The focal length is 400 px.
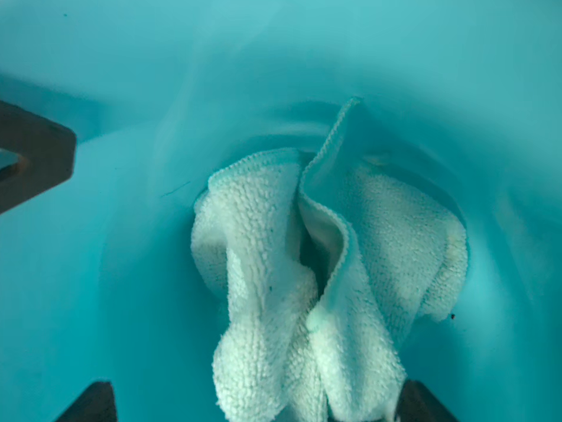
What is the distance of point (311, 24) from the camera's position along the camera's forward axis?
10.6cm

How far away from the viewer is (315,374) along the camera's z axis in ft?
0.535

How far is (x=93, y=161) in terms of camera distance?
12.8cm

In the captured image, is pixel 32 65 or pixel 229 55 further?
pixel 229 55

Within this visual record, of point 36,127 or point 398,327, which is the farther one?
point 398,327

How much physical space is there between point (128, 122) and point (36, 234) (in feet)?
0.152

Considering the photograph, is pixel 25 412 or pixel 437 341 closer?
pixel 25 412

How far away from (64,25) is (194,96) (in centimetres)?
4.8

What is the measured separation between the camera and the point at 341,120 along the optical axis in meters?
0.161

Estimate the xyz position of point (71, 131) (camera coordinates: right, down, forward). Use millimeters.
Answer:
(-58, -21, 104)

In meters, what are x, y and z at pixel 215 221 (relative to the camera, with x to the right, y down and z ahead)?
(-0.029, 0.004, 0.174)

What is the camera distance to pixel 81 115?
11.3 centimetres

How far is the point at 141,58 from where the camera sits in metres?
0.109

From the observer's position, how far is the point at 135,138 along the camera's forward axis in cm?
13.6

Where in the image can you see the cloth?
(326, 278)

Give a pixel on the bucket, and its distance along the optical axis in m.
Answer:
[111, 51], 0.103 m

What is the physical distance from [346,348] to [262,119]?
0.090 m

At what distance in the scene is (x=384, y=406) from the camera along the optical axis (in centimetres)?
16.1

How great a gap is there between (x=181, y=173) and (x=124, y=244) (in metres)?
0.037
